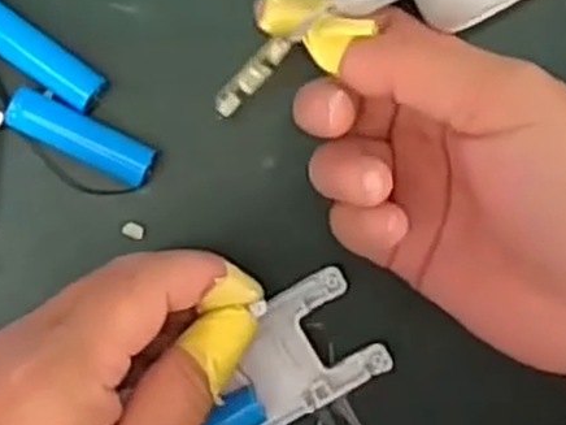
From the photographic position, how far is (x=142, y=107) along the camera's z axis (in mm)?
327

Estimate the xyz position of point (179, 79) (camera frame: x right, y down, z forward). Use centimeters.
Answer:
(-3.6, -4.6, 32.7)

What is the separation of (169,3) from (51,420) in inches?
5.95

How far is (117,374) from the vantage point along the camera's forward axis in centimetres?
26.1

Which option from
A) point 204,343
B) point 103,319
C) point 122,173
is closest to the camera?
point 103,319

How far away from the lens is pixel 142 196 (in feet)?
1.076

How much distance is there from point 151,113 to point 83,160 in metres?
0.030

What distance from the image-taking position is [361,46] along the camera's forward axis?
10.62 inches

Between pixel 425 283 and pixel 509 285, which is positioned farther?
pixel 425 283

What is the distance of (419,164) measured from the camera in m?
0.296

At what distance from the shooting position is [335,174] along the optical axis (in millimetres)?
270

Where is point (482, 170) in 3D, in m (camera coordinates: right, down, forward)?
(0.053, -0.011, 0.255)

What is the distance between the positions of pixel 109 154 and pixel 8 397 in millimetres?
94

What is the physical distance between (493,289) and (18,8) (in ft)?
0.604

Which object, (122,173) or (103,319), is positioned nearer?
(103,319)

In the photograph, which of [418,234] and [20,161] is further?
[20,161]

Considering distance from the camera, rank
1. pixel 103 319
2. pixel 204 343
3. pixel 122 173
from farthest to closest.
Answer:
1. pixel 122 173
2. pixel 204 343
3. pixel 103 319

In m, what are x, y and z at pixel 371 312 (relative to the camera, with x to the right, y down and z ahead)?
(0.031, 0.034, 0.329)

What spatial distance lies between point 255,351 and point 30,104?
0.366 feet

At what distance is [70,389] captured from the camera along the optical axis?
24.8 cm

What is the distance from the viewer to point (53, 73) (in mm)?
317

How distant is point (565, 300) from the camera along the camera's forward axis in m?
0.256
